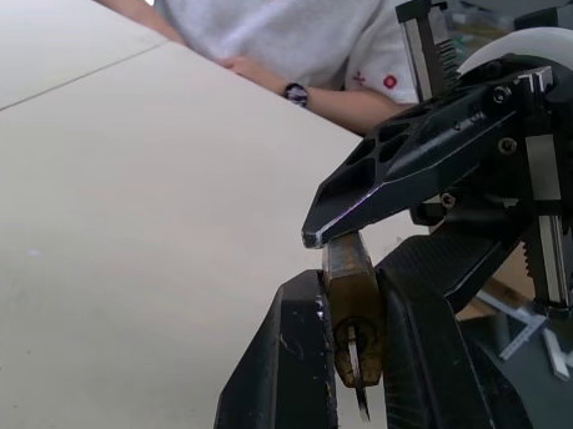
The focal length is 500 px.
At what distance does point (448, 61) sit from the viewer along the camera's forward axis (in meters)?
0.138

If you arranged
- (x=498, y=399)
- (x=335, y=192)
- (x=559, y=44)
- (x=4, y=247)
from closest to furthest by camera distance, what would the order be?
(x=498, y=399) → (x=335, y=192) → (x=559, y=44) → (x=4, y=247)

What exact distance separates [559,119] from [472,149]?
0.086 feet

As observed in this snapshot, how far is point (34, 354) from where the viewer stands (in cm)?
21.4

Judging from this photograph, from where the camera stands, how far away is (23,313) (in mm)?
229

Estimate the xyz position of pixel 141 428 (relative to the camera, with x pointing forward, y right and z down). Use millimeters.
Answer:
(204, -61, 91)

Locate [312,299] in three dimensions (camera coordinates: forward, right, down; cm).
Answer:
(8.4, 0.5, 1.5)

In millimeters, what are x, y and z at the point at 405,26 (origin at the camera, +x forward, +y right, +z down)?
(139, 33, -52)

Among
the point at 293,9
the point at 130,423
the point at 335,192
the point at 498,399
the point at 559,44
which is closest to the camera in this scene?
the point at 498,399

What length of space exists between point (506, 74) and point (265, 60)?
67.4cm

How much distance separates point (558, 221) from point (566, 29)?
6.5 centimetres

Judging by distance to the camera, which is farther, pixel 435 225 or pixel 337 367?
pixel 435 225

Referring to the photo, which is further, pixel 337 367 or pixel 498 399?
pixel 337 367

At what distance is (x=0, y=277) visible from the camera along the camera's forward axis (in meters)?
0.240

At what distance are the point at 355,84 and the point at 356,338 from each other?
78.8 cm

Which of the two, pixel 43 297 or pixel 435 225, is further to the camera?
pixel 43 297

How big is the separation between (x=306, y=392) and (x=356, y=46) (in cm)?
79.9

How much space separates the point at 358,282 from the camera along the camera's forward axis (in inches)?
3.52

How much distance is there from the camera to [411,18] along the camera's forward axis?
136 mm

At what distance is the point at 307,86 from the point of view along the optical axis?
0.787 metres

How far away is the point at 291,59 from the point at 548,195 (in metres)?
0.700

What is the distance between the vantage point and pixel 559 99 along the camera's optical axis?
126mm

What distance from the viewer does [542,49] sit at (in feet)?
0.502
